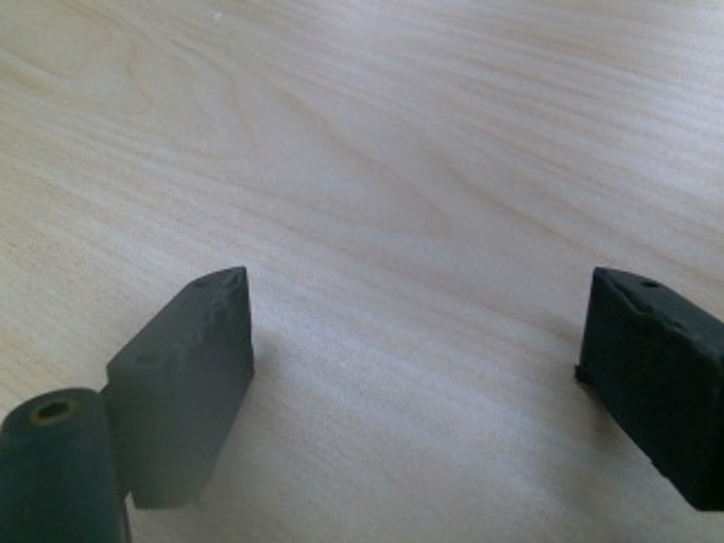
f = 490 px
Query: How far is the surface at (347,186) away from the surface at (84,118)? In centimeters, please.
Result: Roughly 8.2 centimeters.
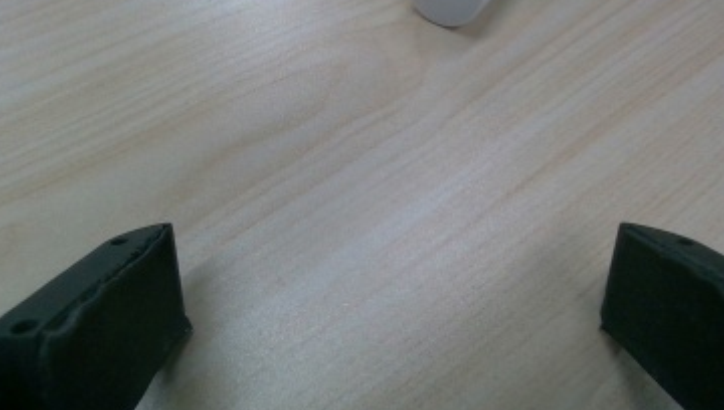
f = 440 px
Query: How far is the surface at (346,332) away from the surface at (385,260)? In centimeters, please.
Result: Roughly 2.0 centimeters.
